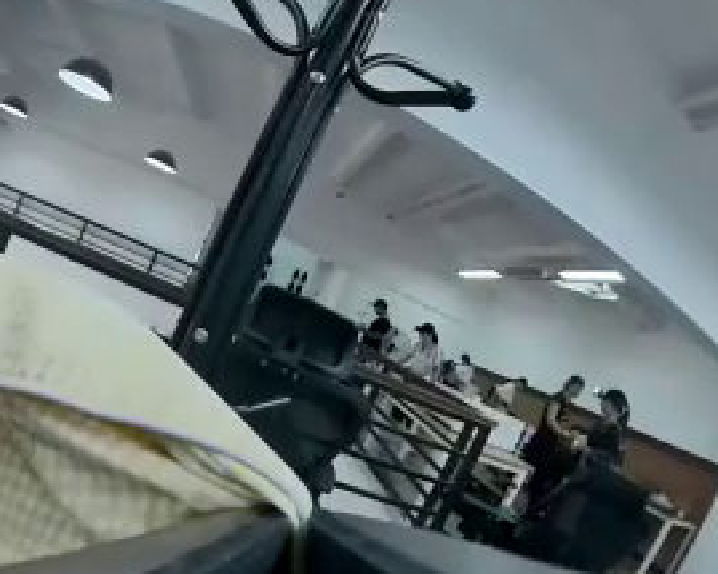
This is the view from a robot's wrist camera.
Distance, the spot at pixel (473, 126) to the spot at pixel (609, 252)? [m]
Somewhere around 1.108 meters.

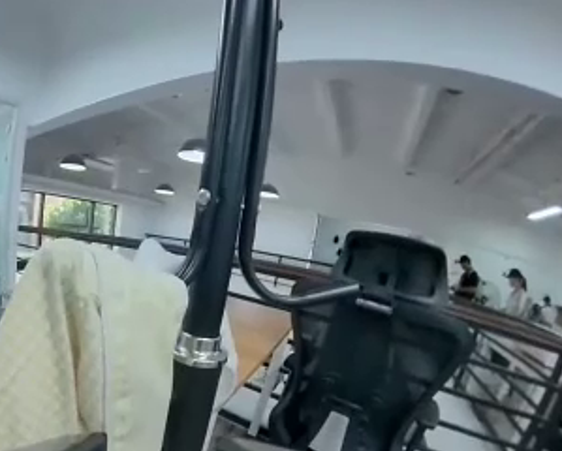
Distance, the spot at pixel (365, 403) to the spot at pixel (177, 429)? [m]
Somewhere around 0.759 meters.

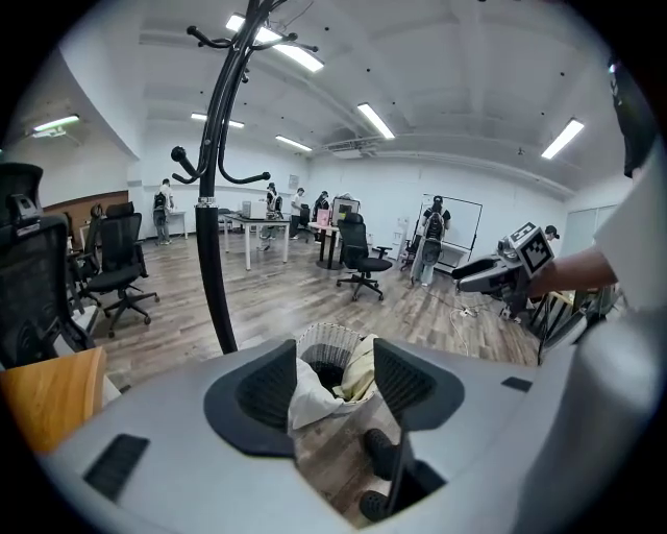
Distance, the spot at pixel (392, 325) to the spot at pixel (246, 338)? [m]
Somewhere around 1.348 meters.

